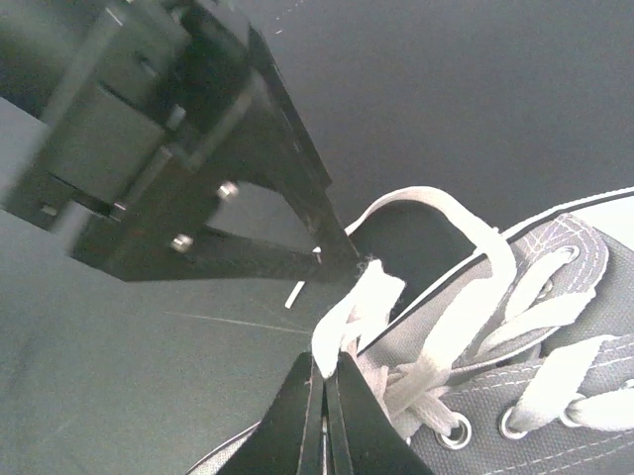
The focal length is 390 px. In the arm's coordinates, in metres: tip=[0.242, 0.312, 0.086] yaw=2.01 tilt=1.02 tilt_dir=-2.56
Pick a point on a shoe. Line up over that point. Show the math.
Shoe: at (502, 373)
Going straight down, the gripper lands at: (324, 373)
Offset right in the picture ~ 0.045 m
Offset up in the picture ~ 0.001 m
Picture right, in the arm's axes = (cos(yaw), sin(yaw)) = (cos(2.01), sin(2.01)) = (-0.425, 0.905)
Picture up, in the arm's axes = (-sin(yaw), cos(yaw)) = (-0.905, -0.425)
Move = offset right * picture right + offset up * picture up = 0.045 * (-0.425, 0.905) + 0.001 * (-0.905, -0.425) = (-0.020, 0.040) m
New position = tip + move = (0.242, 0.312) + (-0.020, 0.040) = (0.222, 0.352) m
Length of the move = sqrt((-0.020)**2 + 0.040**2) = 0.045 m
Lined up before the move (within 0.02 m)? 0.045 >= 0.02, so no
